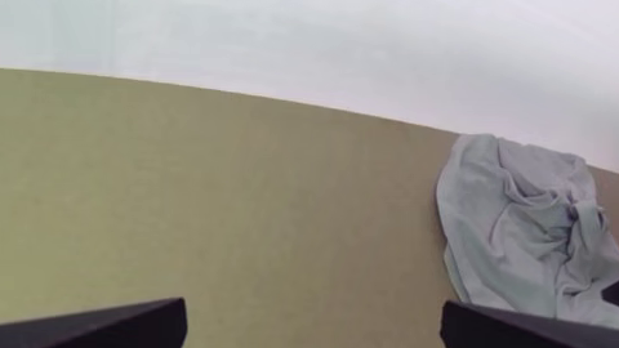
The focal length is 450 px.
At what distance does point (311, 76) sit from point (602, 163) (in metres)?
0.683

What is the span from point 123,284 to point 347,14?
386 mm

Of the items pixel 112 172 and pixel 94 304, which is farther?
pixel 112 172

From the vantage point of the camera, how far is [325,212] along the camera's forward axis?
462mm

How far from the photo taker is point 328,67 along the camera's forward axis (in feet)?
1.856

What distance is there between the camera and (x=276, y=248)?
415 mm

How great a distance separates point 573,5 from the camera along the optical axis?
521 millimetres

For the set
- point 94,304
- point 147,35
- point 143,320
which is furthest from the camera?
point 147,35

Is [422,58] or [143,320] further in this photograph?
[422,58]

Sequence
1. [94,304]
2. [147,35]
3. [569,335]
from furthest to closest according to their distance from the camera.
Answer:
1. [147,35]
2. [94,304]
3. [569,335]

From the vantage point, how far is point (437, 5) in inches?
20.19

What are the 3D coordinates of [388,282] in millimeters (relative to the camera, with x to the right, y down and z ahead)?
(78, 107, 427)

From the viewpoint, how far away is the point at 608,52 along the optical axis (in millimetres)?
587

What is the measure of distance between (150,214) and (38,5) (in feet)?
0.964

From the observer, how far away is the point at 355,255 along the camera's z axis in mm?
437

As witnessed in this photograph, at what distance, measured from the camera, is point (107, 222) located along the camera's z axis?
377 millimetres

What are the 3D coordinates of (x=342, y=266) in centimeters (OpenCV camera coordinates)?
(3.2, 8.9, 42.3)

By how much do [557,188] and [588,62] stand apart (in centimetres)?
21.6

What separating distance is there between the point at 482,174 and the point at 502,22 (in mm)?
213

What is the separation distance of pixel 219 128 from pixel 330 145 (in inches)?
5.23

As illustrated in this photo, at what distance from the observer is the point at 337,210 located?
468mm

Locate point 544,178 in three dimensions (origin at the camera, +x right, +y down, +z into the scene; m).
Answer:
(0.366, 0.004, 0.627)

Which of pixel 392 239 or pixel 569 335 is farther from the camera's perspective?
pixel 392 239
